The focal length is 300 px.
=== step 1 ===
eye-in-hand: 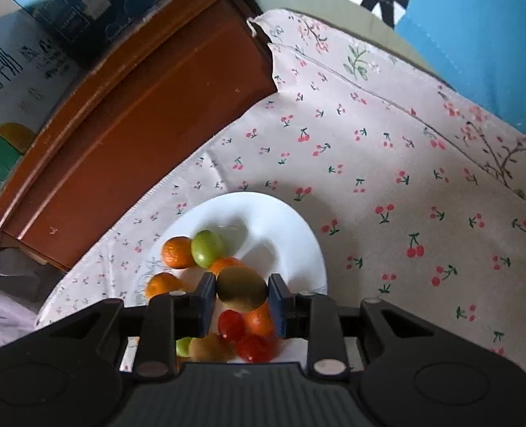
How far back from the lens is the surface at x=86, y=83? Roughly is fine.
0.25 metres
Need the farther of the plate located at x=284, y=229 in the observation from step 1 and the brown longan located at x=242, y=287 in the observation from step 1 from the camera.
the plate
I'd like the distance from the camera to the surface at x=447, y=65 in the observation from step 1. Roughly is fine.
0.11 metres
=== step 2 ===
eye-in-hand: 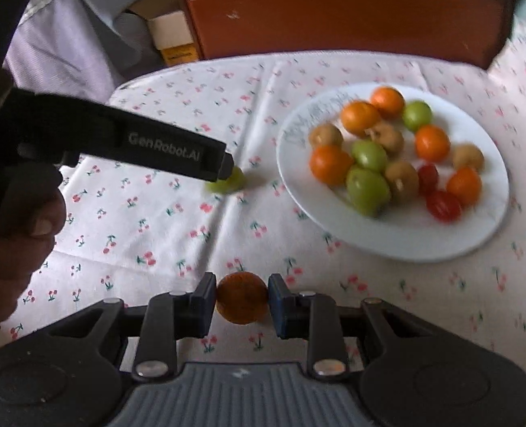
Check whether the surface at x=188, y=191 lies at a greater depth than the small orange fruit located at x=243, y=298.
yes
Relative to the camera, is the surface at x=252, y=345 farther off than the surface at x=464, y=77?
no
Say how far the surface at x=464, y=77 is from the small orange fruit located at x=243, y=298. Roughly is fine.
0.38 metres
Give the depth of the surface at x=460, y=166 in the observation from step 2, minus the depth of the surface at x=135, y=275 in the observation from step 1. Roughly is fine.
-0.11 metres
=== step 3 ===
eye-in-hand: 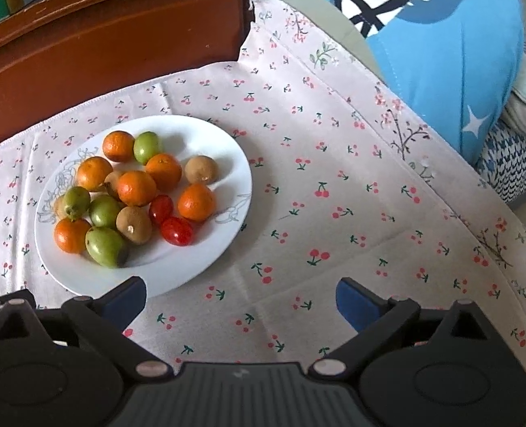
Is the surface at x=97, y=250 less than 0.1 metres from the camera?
no
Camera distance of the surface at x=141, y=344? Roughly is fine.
0.18 metres
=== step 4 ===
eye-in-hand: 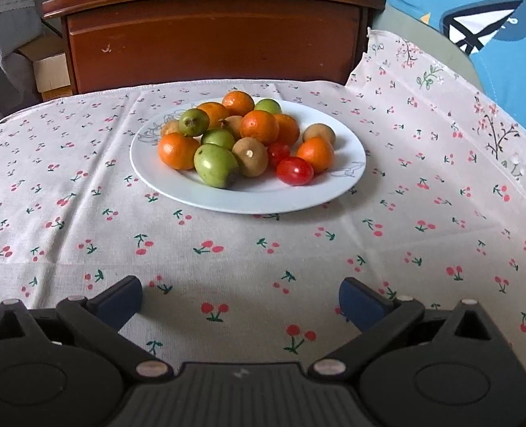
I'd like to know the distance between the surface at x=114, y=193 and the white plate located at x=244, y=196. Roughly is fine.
0.10 metres
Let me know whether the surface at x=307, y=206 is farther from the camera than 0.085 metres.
yes
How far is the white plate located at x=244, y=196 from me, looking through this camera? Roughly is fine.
0.20 metres
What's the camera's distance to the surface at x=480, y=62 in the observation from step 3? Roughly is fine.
0.13 metres
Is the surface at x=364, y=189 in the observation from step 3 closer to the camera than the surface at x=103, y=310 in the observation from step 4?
no
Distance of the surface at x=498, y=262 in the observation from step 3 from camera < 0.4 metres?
yes
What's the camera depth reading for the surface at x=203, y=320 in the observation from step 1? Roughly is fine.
0.10 metres
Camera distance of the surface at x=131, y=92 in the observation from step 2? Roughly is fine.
0.40 metres
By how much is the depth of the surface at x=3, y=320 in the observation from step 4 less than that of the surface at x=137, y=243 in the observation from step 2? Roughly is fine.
0.17 metres
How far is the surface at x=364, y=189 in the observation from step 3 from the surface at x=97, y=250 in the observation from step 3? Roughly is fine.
0.23 metres
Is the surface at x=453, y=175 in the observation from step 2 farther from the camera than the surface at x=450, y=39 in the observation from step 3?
yes
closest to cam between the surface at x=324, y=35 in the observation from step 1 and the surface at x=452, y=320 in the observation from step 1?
the surface at x=452, y=320 in the observation from step 1
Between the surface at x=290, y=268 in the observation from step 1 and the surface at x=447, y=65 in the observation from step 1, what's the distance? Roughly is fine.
0.17 metres
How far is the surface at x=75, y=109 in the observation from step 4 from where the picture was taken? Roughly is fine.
0.34 metres
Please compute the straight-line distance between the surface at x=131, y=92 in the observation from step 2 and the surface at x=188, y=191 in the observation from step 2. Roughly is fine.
0.25 metres
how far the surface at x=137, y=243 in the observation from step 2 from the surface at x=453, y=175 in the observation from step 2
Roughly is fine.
0.25 metres
